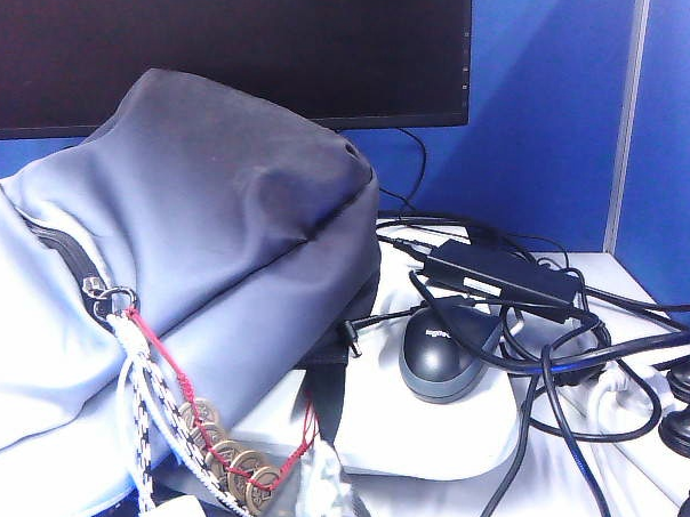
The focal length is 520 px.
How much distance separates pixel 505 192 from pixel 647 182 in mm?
164

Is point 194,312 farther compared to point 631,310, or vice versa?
point 631,310

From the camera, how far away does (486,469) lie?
287 mm

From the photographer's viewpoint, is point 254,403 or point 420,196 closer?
point 254,403

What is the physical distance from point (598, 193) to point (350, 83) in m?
0.371

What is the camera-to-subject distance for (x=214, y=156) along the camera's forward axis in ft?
1.057

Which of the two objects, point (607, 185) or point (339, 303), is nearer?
point (339, 303)

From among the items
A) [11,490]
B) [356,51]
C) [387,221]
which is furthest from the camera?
[387,221]

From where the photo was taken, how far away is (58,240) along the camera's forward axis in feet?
0.905

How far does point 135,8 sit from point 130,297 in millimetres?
389

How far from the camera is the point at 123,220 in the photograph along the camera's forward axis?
289 millimetres

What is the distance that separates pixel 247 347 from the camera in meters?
0.280

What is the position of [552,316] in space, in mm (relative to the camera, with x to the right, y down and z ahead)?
(173, 49, 431)

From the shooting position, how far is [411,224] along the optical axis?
667mm

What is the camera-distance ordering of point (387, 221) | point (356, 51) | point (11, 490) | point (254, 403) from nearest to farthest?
point (11, 490) < point (254, 403) < point (356, 51) < point (387, 221)

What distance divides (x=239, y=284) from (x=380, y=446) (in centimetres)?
12.2

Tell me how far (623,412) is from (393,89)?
1.152 feet

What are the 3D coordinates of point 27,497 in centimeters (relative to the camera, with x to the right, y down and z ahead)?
(-13.8, 10.4, 22.9)

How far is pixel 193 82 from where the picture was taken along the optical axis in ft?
1.254

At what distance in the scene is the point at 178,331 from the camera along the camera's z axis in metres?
0.272

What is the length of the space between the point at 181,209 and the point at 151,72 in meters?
0.148

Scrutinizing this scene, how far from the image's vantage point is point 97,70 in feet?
1.832

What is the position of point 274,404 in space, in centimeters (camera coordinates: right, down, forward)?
(-4.0, 8.4, 29.8)
